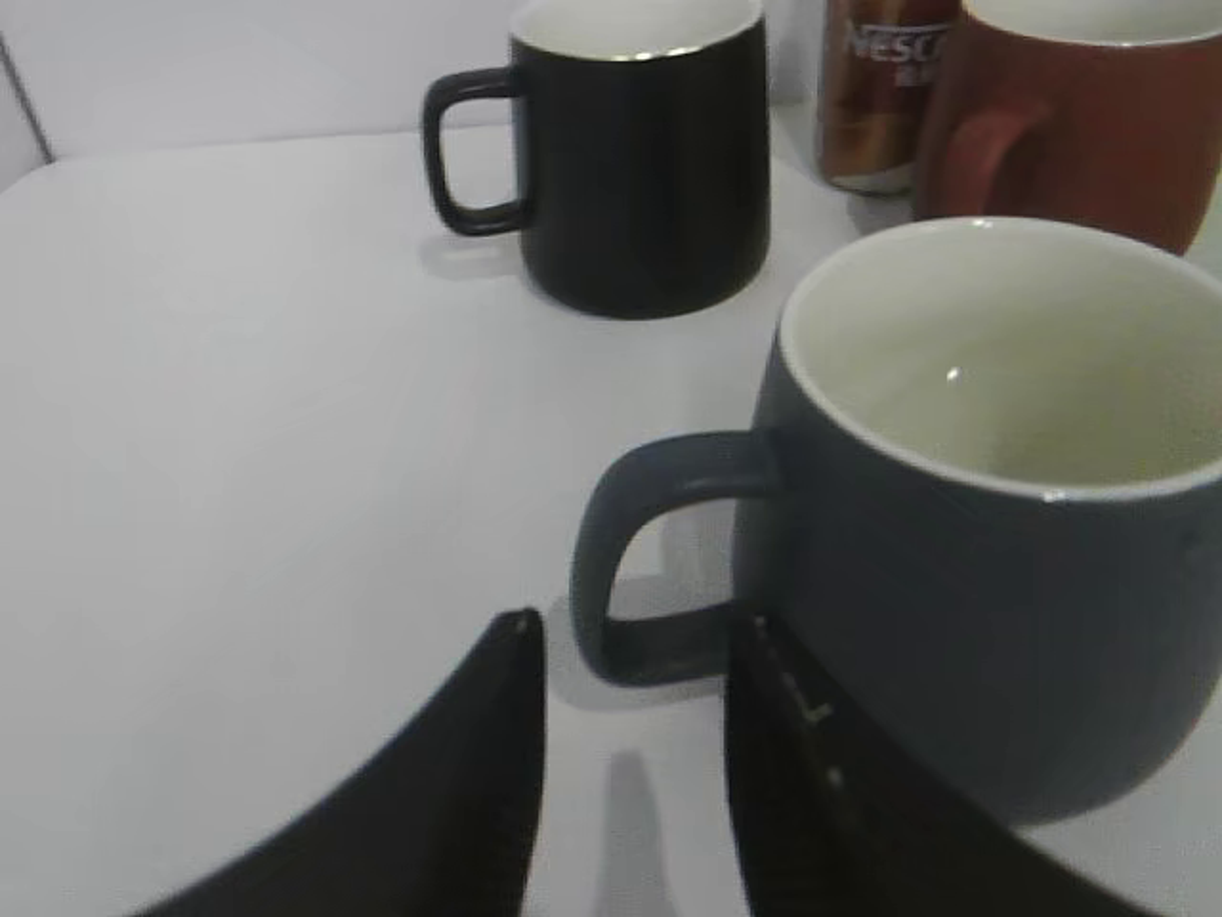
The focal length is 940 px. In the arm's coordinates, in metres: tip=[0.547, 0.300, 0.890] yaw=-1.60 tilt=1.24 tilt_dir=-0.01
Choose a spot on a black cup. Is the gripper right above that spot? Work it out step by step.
Black cup: at (974, 476)
Spot straight below the gripper: (641, 911)
Gap right in the picture: about 0.048 m
Gap up in the picture: about 0.025 m
Picture right, in the arm's axes = (cos(yaw), sin(yaw)) = (cos(-1.60), sin(-1.60)) = (-0.029, -1.000)
Picture up, in the arm's axes = (-sin(yaw), cos(yaw)) = (1.000, -0.029)
Move = gap right * picture right + gap up * picture up = 0.048 * (-0.029, -1.000) + 0.025 * (1.000, -0.029) = (0.024, -0.049) m
New position = tip + move = (0.547, 0.300) + (0.024, -0.049) = (0.571, 0.251) m
Distance to move = sqrt(0.024^2 + (-0.049)^2) = 0.055 m
Lined up (within 0.02 m)? 0.055 >= 0.02, so no
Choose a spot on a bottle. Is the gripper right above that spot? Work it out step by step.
Bottle: at (884, 46)
Spot straight below the gripper: (641, 911)
Gap right in the picture: about 0.092 m
Gap up in the picture: about 0.277 m
Picture right, in the arm's axes = (cos(yaw), sin(yaw)) = (cos(-1.60), sin(-1.60)) = (-0.029, -1.000)
Picture up, in the arm's axes = (-sin(yaw), cos(yaw)) = (1.000, -0.029)
Move = gap right * picture right + gap up * picture up = 0.092 * (-0.029, -1.000) + 0.277 * (1.000, -0.029) = (0.274, -0.100) m
New position = tip + move = (0.547, 0.300) + (0.274, -0.100) = (0.821, 0.200) m
Distance to move = sqrt(0.274^2 + (-0.100)^2) = 0.292 m
Lined up (within 0.02 m)? 0.292 >= 0.02, so no
